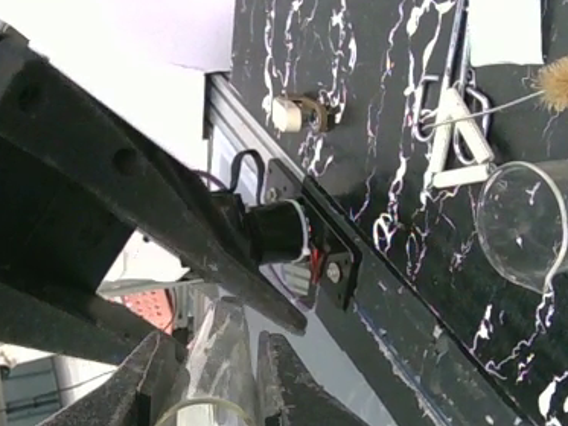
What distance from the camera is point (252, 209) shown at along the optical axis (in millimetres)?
667

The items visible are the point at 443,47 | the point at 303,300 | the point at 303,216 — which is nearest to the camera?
the point at 443,47

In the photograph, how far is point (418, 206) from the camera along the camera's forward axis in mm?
507

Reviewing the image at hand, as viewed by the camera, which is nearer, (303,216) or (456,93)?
(456,93)

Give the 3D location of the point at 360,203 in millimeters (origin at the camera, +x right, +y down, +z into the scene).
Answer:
(66, -8, 586)

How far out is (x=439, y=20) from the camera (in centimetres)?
46.2

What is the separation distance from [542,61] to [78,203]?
29.0 cm

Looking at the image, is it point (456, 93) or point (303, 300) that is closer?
point (456, 93)

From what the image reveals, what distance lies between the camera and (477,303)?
1.500 ft

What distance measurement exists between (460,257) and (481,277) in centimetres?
2.4

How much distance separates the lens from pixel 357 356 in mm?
620

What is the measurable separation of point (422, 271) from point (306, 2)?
284mm

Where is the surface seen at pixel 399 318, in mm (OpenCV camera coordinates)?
(95, 88, 548)

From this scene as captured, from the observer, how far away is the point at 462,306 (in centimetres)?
47.1

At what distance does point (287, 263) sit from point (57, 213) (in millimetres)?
529

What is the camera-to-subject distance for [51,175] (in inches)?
7.27

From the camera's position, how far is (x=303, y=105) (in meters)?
0.63

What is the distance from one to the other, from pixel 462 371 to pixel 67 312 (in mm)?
360

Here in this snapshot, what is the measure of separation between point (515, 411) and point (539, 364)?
0.151 feet

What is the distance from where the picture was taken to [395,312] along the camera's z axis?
0.55 m

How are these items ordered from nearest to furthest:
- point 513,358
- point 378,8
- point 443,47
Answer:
point 513,358
point 443,47
point 378,8

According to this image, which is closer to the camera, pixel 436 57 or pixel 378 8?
pixel 436 57

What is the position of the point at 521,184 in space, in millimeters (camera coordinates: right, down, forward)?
(117, -13, 335)
